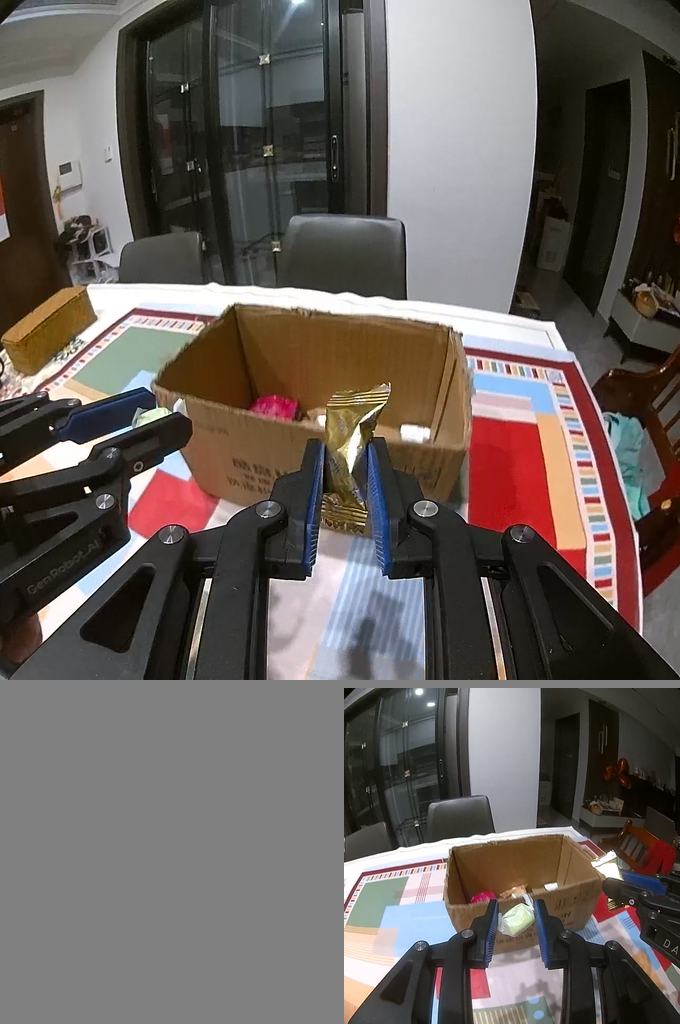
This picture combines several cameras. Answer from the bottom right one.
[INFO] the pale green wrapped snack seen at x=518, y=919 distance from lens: 11.1 cm.
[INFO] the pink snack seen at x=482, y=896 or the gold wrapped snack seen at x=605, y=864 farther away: The pink snack.
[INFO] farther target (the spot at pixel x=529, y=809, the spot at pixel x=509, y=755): The spot at pixel x=529, y=809.
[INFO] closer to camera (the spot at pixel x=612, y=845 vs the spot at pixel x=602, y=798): The spot at pixel x=612, y=845.
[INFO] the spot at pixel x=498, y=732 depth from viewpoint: 98.1 cm.
